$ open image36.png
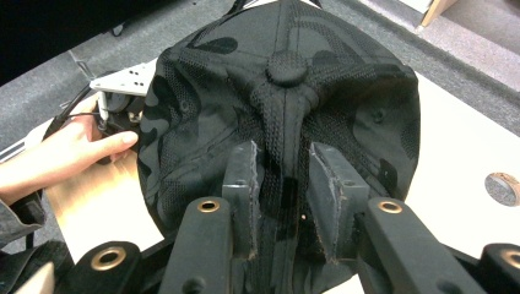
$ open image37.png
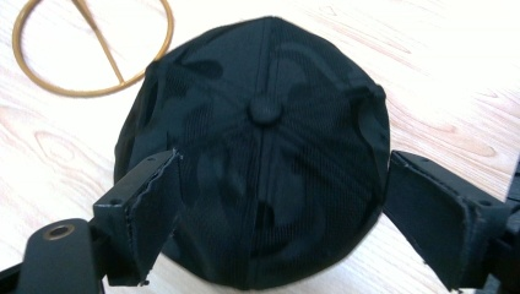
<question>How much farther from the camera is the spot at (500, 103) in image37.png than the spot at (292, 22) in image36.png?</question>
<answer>5 inches</answer>
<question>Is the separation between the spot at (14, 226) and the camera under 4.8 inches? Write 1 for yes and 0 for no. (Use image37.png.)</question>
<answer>0</answer>
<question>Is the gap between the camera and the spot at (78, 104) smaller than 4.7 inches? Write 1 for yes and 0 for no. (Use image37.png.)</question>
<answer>0</answer>
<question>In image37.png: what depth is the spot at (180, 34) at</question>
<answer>approximately 11 inches</answer>
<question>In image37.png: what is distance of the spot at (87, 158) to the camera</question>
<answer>approximately 9 inches</answer>
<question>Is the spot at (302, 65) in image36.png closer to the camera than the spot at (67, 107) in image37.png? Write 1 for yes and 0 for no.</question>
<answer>1</answer>
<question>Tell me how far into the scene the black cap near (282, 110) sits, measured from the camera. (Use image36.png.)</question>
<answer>approximately 4 inches</answer>
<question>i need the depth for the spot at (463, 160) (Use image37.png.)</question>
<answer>approximately 10 inches</answer>
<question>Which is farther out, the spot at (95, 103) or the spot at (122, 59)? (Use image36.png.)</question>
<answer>the spot at (122, 59)</answer>
